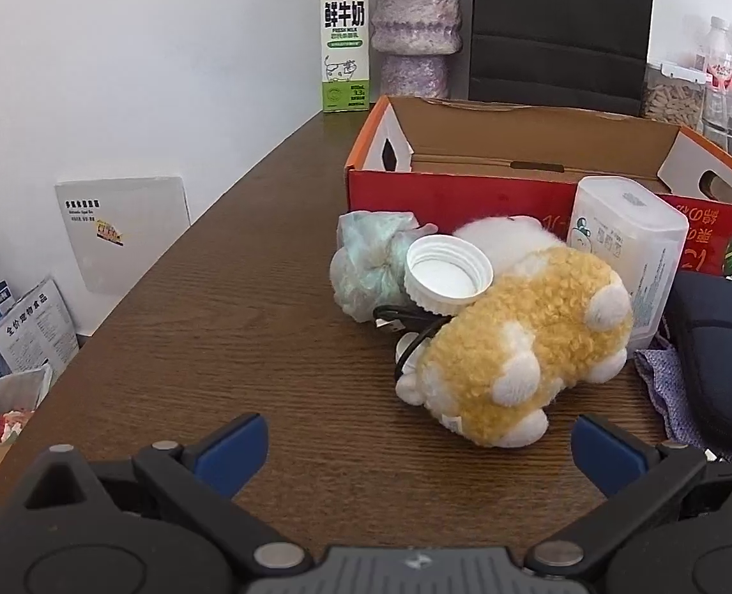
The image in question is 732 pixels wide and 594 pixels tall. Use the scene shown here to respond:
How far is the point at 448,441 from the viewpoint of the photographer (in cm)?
20.3

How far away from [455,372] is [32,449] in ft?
0.73

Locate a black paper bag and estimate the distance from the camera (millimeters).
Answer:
(562,0), 527 millimeters

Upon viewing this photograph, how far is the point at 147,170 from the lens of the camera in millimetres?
954

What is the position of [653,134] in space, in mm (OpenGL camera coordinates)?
(306, 179, -428)

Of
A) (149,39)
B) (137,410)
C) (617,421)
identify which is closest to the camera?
(617,421)

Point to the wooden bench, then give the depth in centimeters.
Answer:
(220, 357), 25.5 centimeters

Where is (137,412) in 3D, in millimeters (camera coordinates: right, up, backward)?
(-120, -59, -223)

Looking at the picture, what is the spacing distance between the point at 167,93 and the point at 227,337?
786 millimetres

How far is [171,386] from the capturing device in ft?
0.78

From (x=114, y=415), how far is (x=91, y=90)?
955 millimetres

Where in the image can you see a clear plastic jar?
[635, 249]

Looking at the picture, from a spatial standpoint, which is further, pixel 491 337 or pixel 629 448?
pixel 491 337

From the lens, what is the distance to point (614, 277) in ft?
0.59

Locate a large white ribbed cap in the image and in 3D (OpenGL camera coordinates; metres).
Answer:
[448,274], at (0.037, 0.010, -0.213)

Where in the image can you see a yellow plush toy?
(527, 344)

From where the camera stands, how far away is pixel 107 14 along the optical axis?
0.76 metres

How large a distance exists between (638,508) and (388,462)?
14.1 cm

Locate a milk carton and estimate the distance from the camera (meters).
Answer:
(345,41), 0.640 meters

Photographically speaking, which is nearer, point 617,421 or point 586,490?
point 586,490

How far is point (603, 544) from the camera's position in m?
0.06

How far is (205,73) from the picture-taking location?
80.6 cm

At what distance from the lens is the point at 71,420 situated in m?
0.22
